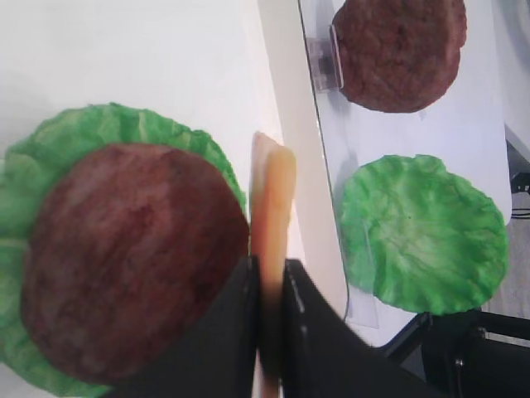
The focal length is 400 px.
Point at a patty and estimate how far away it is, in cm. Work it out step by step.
Pixel: (400, 46)
Endpoints: (339, 56), (460, 56)
Apparent size = 460 - 339 = 121 px
Physical size ≈ 7.8 cm
Depth = focal length · physical size / apparent size = 400 · 7.8 / 121 = 25.8 cm
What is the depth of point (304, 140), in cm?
25.8
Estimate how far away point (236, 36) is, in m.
0.238
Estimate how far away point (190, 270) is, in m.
0.164
